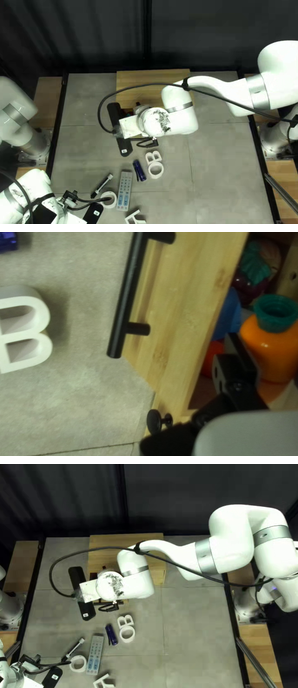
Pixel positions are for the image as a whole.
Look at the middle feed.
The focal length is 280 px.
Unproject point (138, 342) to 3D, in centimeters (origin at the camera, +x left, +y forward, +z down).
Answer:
(0.9, 25.5, -0.1)

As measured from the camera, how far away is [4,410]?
30.1 centimetres

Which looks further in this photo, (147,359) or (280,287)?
(280,287)

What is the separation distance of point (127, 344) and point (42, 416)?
13.8 cm

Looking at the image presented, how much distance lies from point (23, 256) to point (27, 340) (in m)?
0.074

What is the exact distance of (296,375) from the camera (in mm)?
156

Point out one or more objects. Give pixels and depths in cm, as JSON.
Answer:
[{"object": "orange bottle", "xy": [274, 348], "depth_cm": 14.1}, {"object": "small black knob", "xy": [158, 421], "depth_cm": 33.1}, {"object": "black bar handle", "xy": [128, 280], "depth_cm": 21.4}]

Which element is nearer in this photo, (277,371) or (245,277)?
(277,371)

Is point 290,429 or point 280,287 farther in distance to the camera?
point 280,287

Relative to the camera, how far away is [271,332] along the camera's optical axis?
5.63 inches

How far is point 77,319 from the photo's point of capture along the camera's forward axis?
298 mm

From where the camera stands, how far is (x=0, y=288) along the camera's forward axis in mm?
249

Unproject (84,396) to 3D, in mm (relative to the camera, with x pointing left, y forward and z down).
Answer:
(77, 339, 62)

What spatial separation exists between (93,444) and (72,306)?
0.190 m

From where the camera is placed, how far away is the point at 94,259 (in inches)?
11.11

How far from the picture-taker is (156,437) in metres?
0.102

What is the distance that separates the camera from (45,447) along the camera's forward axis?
1.121ft

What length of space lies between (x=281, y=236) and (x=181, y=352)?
0.180 meters
